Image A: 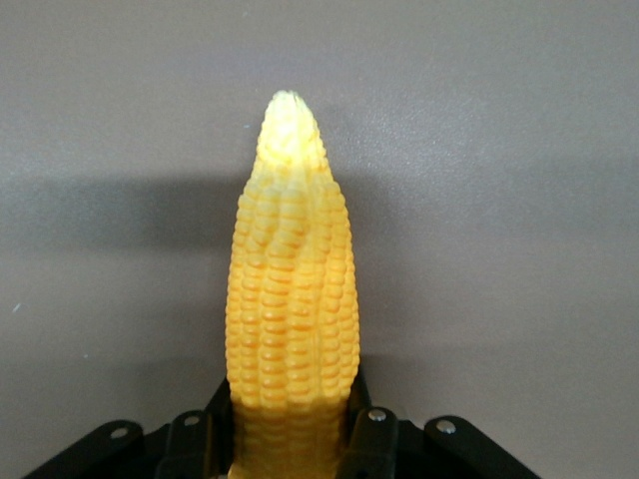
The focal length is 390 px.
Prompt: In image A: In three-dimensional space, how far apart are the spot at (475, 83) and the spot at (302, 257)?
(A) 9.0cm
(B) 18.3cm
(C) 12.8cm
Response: A

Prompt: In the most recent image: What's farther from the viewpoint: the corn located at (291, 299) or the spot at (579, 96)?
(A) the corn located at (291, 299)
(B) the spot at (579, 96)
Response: B

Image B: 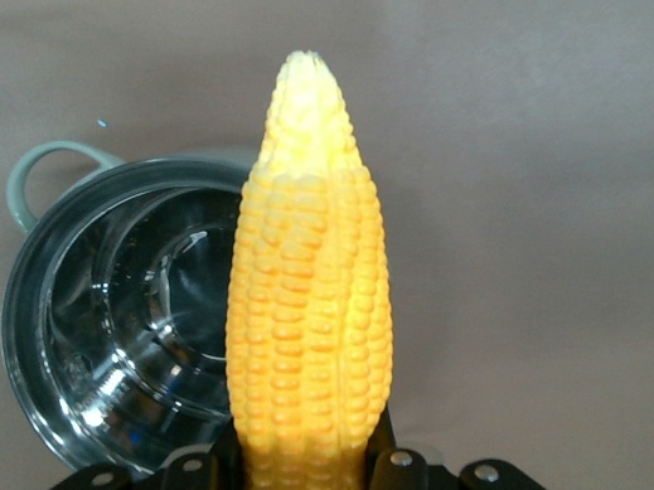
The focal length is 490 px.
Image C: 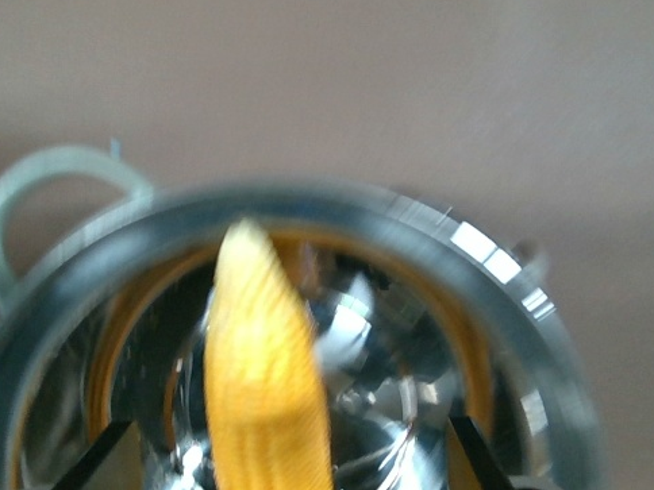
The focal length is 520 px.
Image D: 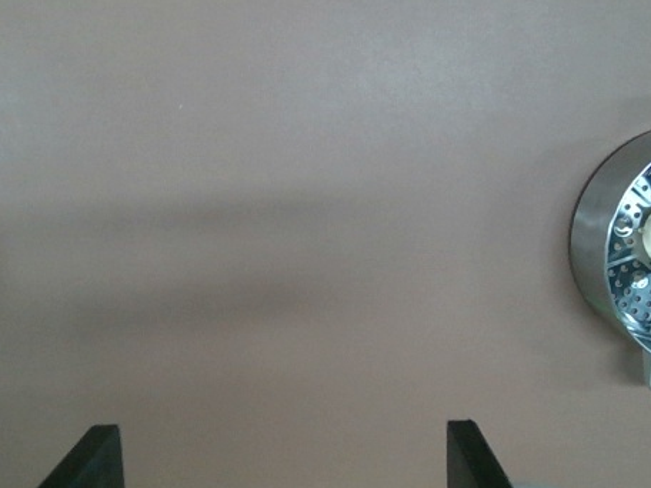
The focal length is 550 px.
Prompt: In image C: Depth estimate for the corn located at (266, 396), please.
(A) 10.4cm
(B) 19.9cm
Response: B

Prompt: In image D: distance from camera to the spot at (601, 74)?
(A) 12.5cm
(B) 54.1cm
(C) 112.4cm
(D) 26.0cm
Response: B

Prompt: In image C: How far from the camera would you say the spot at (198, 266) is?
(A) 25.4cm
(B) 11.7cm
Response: A

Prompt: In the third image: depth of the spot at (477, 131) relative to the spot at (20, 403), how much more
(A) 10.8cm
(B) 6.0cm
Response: A

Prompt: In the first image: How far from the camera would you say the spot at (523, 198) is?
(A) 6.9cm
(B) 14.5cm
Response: B

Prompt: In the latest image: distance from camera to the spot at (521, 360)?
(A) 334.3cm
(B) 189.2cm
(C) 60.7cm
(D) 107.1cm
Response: C

